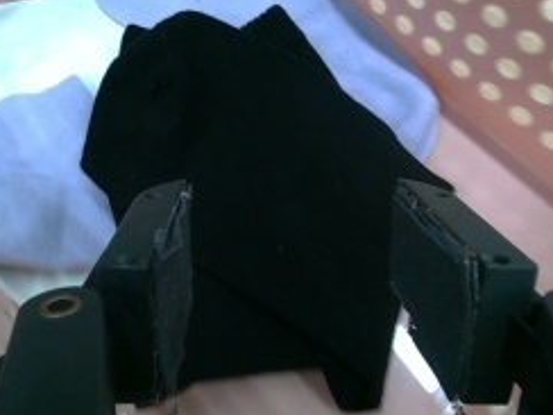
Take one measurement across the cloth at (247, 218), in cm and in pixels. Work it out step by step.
Real size: about 14.7 cm
Edge pixels: (194, 381), (307, 41)
Size in the image = sqrt((307 - 194)^2 + (381 - 41)^2) = 358 px
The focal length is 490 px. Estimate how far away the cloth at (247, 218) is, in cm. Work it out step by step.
Distance from the camera = focal length * real size / size in the image = 490 * 14.7 / 358 = 20.1 cm
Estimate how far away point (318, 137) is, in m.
0.199
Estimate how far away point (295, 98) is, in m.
0.204
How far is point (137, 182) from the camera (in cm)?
19.8
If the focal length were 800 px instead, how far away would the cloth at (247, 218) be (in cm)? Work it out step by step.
Distance from the camera = focal length * real size / size in the image = 800 * 14.7 / 358 = 32.8 cm
